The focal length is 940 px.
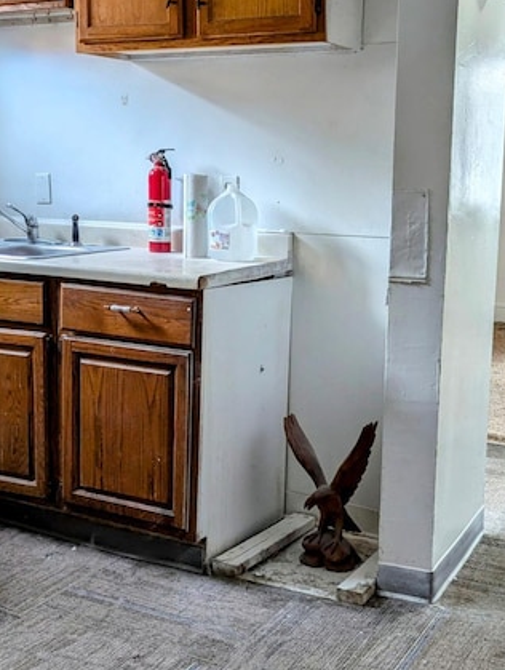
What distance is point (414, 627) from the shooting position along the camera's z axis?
8.20ft

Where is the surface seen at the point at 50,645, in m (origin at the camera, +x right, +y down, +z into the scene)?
(-0.51, 0.78, 2.39)

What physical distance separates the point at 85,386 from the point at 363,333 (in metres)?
0.92

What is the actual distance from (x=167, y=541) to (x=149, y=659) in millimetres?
586

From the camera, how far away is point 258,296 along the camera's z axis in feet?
9.84

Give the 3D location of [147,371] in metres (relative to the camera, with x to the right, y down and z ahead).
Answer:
(-0.31, 0.11, 2.80)

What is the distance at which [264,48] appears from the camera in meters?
3.09

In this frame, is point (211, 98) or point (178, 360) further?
point (211, 98)

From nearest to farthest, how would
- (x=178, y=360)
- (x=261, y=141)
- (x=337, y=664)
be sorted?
(x=337, y=664) < (x=178, y=360) < (x=261, y=141)

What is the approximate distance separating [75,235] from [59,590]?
4.65 feet

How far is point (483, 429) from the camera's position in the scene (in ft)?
10.1

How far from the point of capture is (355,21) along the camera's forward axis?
296 centimetres

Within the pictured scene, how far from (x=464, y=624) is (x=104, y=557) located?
1129 mm

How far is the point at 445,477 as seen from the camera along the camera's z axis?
105 inches

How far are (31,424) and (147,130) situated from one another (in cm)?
115

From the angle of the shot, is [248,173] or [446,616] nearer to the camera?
[446,616]

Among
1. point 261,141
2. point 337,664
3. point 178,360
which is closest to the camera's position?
point 337,664

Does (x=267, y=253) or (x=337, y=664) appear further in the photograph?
(x=267, y=253)

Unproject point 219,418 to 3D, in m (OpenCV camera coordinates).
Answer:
(-0.10, 0.25, 2.85)

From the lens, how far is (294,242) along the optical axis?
3193 mm

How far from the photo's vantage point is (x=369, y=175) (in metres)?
3.05

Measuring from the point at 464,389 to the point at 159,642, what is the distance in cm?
114

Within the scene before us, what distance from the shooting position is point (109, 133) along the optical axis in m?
3.53
